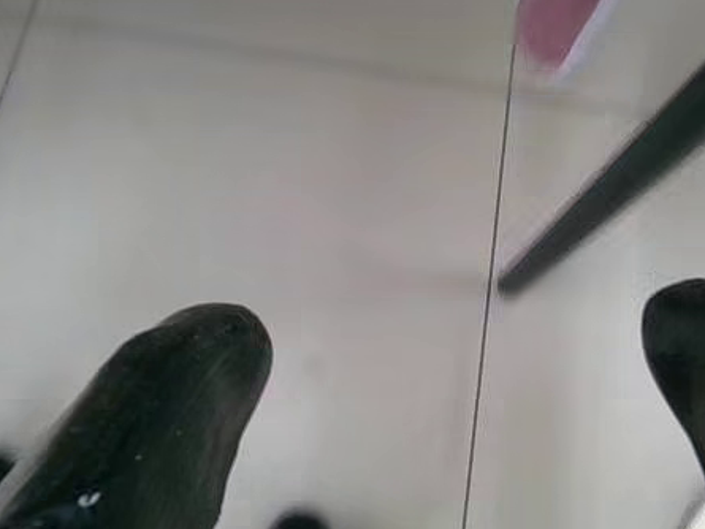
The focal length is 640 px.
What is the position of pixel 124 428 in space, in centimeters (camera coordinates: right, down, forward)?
(-2.2, 1.6, 6.6)

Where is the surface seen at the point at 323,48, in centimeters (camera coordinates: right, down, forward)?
(-3.5, -27.7, 83.0)

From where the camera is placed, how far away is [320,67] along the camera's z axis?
2.706 feet

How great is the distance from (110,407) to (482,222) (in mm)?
682

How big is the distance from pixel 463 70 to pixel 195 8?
35.6cm

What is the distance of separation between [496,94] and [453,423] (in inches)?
15.82

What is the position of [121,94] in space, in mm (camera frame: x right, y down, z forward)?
(-287, -213, 828)

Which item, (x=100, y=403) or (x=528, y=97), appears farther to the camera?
(x=528, y=97)

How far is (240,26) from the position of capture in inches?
33.24

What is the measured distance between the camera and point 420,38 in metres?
0.820

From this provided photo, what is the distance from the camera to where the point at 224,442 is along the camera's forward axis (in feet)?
0.295

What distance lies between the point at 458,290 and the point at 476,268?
0.108 feet

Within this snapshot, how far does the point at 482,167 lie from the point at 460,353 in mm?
226

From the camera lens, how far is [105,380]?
7.4cm

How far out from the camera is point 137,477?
2.54 inches

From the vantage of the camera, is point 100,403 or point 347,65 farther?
point 347,65

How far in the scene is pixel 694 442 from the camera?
0.089 meters

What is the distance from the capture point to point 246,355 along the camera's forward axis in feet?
0.312

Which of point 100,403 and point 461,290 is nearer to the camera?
point 100,403

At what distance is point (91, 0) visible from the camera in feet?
2.829
